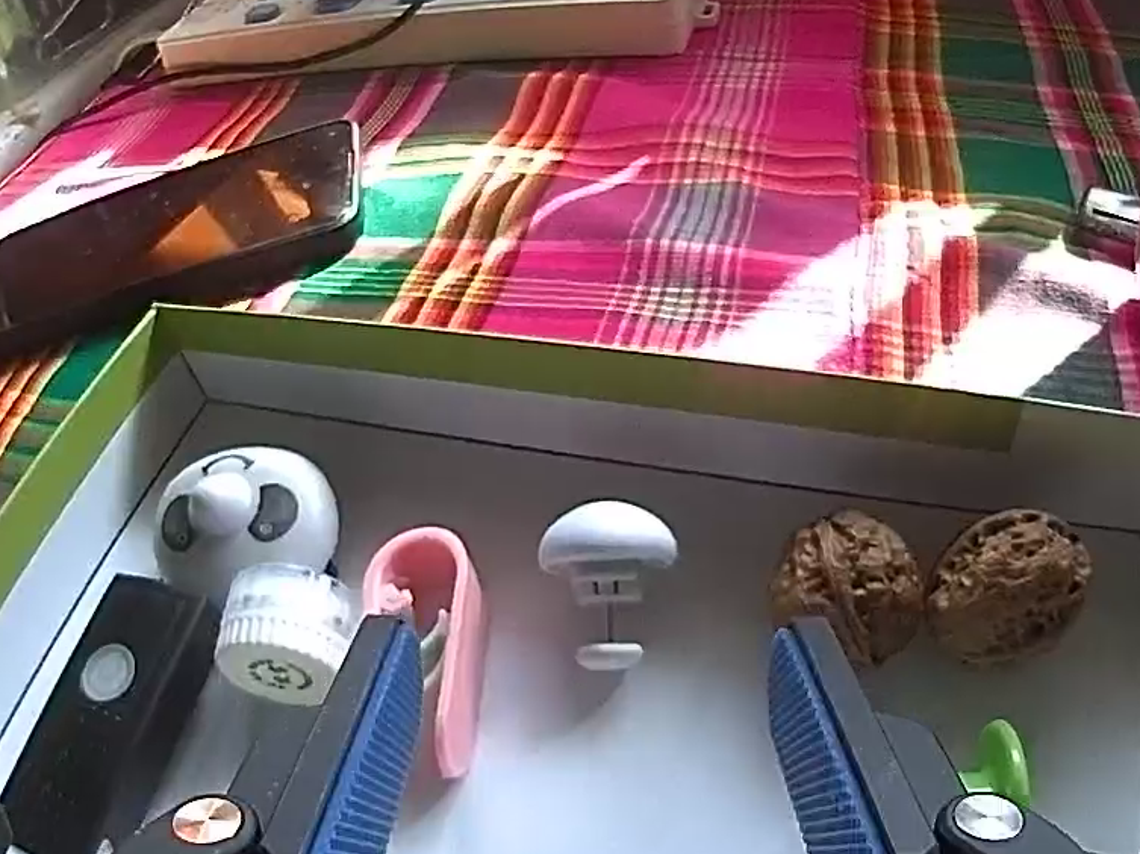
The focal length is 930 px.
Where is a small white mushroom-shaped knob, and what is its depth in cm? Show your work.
Position in the image: (597, 548)
Opposite edges: (538, 561), (640, 597)
Span in pixels = √((640 - 538)² + (597 - 561)²) = 108 px
Actual span ≈ 2.0 cm
Distance = focal length × actual span / span in pixels = 930 × 2.0 / 108 = 17.2 cm
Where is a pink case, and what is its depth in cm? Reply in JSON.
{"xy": [421, 576], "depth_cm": 17.8}
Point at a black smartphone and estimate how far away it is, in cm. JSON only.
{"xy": [211, 233], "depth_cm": 28.4}
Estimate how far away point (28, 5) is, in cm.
44.2
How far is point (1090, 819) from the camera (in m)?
0.136
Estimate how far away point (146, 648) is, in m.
0.164
